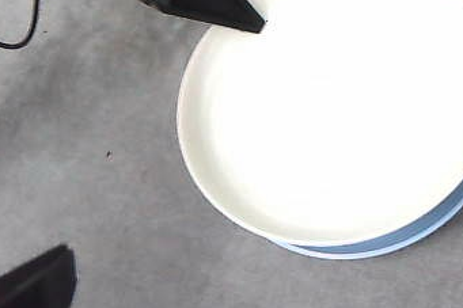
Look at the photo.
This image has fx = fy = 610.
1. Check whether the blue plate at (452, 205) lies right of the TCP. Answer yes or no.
yes
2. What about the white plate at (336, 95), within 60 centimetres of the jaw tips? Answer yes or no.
yes
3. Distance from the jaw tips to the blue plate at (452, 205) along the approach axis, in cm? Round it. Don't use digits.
twenty-two centimetres
